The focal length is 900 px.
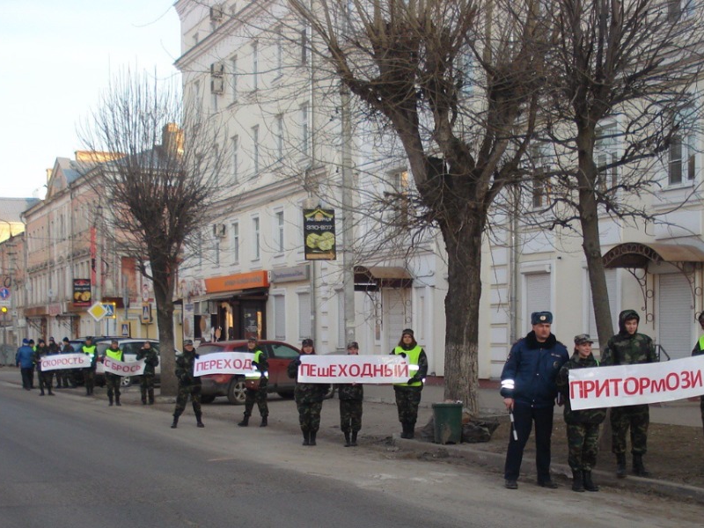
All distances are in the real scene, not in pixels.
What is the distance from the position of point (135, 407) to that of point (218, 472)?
40.3 ft

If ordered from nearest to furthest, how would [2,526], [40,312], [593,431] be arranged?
[2,526]
[593,431]
[40,312]

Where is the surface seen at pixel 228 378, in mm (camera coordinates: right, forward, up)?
(-2975, 21737, -2763)

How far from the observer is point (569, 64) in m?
10.5

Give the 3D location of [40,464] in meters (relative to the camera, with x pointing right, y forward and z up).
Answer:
(-4.12, 11.94, -2.64)

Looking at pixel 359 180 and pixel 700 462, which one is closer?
pixel 700 462

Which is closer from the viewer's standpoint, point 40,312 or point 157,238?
point 157,238

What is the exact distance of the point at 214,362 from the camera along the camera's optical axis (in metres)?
17.9

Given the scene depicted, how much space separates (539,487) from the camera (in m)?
10.1

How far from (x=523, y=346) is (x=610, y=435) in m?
2.54

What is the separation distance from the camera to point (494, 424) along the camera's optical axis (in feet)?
44.1

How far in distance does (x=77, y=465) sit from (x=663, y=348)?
13.0 meters

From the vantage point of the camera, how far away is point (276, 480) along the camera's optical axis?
34.8 ft

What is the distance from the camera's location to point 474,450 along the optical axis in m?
12.4

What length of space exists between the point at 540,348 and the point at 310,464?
380 cm

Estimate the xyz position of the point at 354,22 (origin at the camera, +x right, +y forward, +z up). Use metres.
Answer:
(0.04, 14.84, 3.97)

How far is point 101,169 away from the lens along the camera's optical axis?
2459 centimetres

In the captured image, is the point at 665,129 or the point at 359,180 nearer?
the point at 665,129

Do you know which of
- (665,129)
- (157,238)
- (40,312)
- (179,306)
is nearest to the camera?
(665,129)

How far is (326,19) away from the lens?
1376 centimetres

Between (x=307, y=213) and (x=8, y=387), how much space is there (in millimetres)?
16521

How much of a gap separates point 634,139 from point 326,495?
654 centimetres

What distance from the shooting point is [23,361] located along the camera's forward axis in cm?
2949
